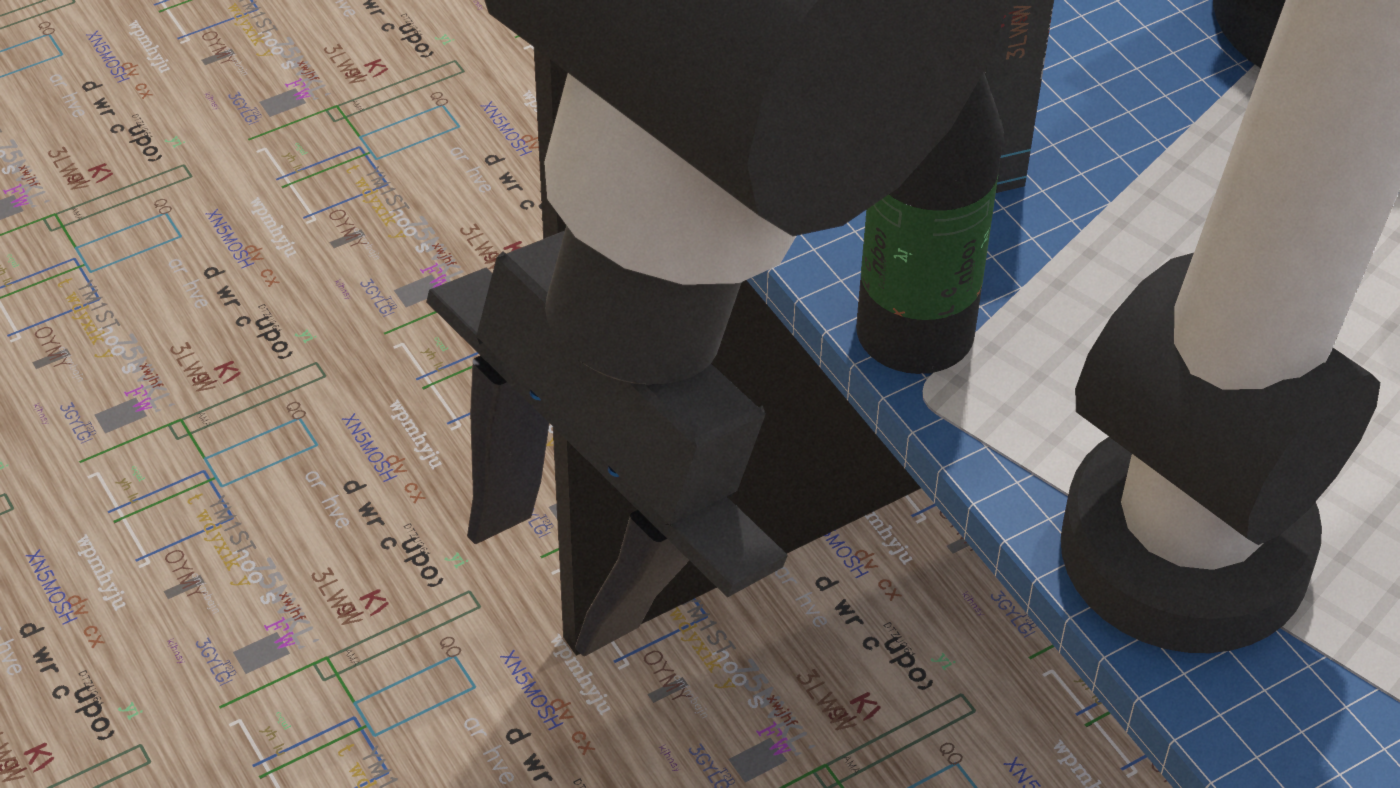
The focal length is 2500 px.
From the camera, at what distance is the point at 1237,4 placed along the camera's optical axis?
4.533 ft

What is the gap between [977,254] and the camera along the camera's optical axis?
1.193m

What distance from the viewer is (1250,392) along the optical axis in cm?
103.7

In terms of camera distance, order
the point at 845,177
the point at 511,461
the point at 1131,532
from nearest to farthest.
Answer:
the point at 845,177 < the point at 511,461 < the point at 1131,532

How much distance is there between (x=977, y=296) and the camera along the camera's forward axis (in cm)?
122.4

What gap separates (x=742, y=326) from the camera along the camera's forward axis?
1697 mm

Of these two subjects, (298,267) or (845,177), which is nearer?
(845,177)

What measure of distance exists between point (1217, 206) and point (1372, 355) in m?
0.276

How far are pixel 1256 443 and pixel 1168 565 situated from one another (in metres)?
0.110

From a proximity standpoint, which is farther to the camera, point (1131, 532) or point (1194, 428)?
point (1131, 532)

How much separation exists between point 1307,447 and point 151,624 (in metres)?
1.081

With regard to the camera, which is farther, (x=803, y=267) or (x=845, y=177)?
(x=803, y=267)

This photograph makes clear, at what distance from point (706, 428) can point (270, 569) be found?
1.309 m

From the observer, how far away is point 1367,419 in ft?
3.559

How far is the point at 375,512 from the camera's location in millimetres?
1955

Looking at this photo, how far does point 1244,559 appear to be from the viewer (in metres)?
1.126

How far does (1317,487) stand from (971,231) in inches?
7.95

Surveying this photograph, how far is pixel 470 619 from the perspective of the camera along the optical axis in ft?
6.202

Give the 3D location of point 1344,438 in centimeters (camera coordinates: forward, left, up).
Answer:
(107.7, -27.7, -1.9)

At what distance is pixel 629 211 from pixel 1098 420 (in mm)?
518

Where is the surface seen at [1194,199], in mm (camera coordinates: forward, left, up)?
(1325, -262, 103)

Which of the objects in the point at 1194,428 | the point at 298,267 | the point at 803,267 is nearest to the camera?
the point at 1194,428

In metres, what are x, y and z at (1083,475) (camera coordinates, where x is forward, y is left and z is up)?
(1.158, -0.177, -0.038)
